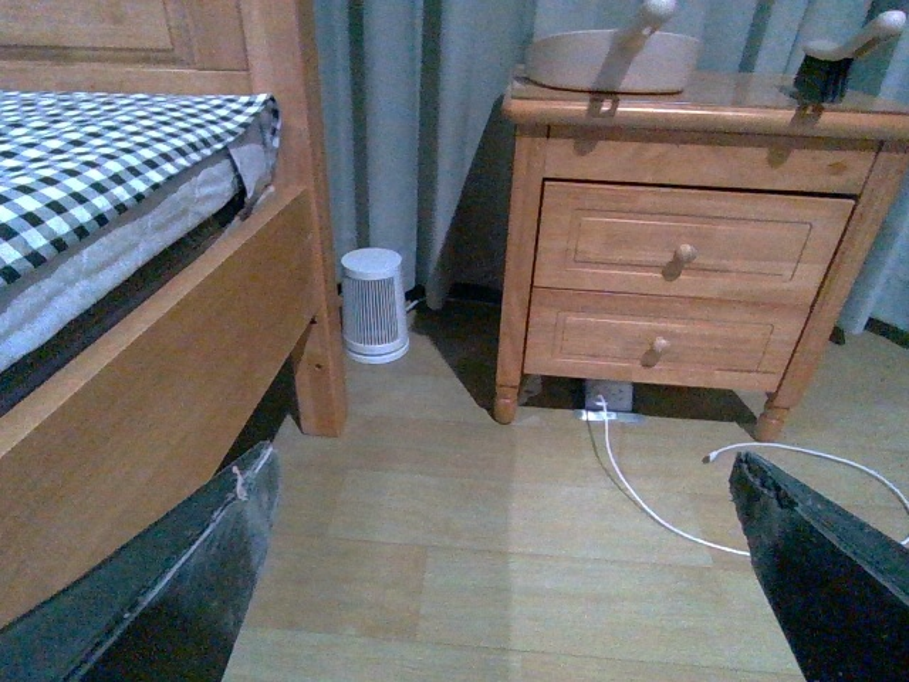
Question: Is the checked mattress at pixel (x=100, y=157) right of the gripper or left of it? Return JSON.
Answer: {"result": "left"}

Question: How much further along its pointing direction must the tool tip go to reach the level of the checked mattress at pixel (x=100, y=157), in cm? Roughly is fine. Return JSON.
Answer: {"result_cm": 32}

